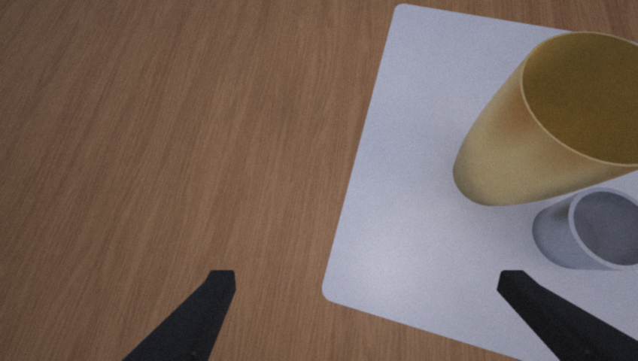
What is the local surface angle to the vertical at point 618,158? 2°
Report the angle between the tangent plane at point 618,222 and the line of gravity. 4°
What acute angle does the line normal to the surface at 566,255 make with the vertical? 86°
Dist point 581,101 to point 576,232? 121 millimeters
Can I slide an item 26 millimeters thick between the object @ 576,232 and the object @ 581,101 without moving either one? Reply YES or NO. NO
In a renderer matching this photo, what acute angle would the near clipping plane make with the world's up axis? 70°
